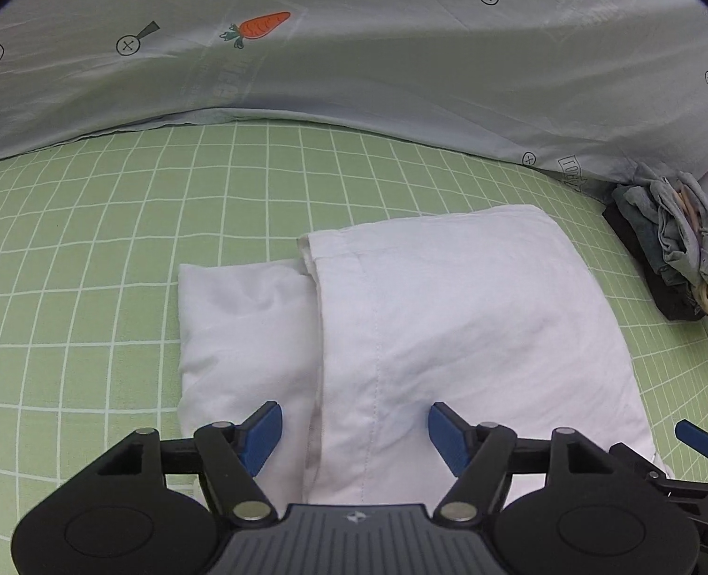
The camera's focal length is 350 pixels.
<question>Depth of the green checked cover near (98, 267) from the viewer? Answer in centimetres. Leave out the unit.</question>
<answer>22.1</answer>
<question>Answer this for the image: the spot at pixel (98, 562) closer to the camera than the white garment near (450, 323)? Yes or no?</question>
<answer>Yes.</answer>
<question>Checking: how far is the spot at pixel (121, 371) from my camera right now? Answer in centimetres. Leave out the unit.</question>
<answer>18.5</answer>
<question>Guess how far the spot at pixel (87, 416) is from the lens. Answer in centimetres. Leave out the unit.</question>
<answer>16.1</answer>
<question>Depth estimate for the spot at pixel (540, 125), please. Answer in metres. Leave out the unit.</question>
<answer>0.462</answer>
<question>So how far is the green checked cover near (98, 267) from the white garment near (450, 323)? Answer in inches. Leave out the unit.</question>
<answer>10.0</answer>
